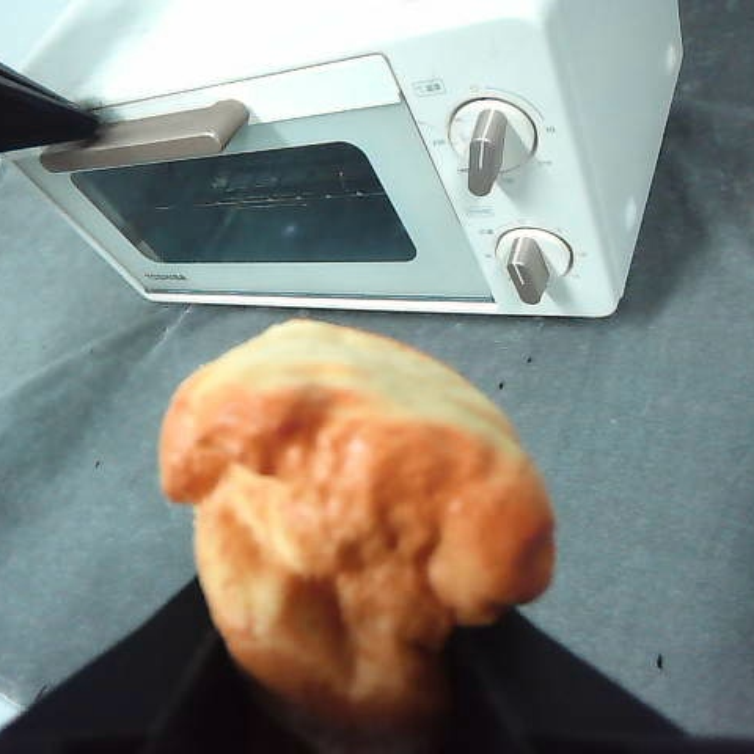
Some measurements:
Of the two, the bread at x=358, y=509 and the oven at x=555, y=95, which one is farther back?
the oven

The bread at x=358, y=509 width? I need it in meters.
0.047m

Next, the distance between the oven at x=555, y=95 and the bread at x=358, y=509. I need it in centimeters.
23.8cm

